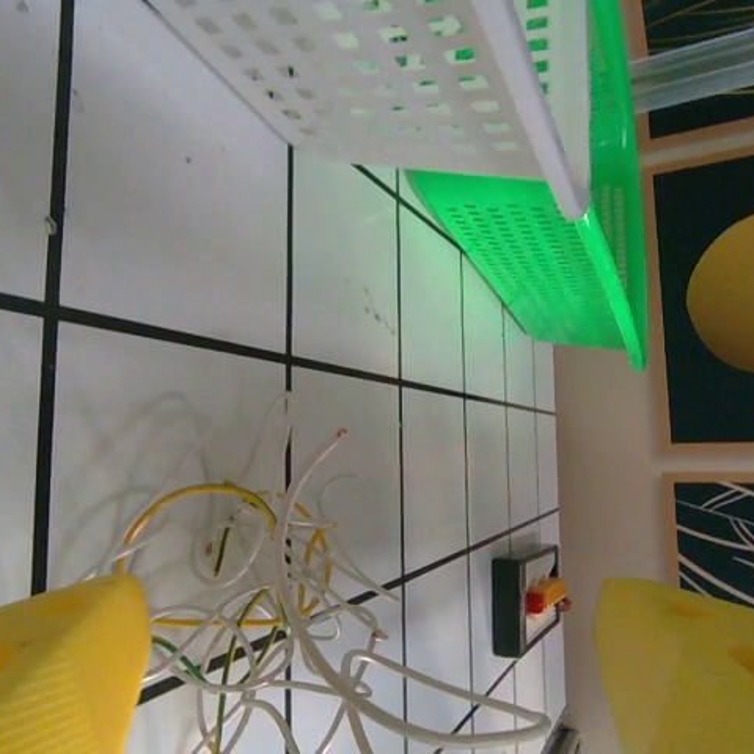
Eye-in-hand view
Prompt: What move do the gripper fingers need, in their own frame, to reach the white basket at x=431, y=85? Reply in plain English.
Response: The end effector reaches the white basket at x=431, y=85 with its fingertips after moving 0.017m to the right, 0.069m up and 0.119m forward.

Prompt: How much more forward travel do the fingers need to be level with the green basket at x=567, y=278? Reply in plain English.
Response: Along where the gripper points, the separation between its tips and the green basket at x=567, y=278 is 0.318m.

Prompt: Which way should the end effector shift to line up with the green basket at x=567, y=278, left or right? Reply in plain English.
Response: Aligning the TCP with the green basket at x=567, y=278 requires a shift to the right.

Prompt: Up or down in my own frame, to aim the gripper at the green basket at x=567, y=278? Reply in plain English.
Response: For pointing at the green basket at x=567, y=278, the required vertical shift in the tool frame is down.

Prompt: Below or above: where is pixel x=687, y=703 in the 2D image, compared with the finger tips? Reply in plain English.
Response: Pixel x=687, y=703 appears below the finger tips in the 2D image.

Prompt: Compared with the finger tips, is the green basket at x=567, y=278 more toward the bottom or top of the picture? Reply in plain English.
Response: The green basket at x=567, y=278 is closer to the top edge than the finger tips.

